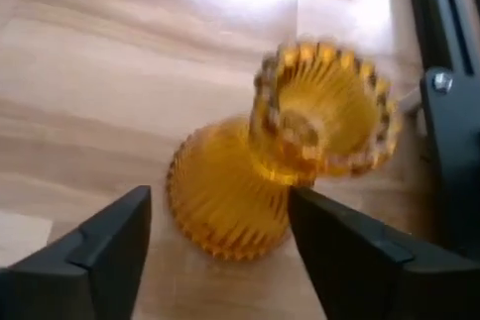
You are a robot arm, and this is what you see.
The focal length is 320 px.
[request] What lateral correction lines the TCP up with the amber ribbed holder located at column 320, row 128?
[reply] right by 25 millimetres
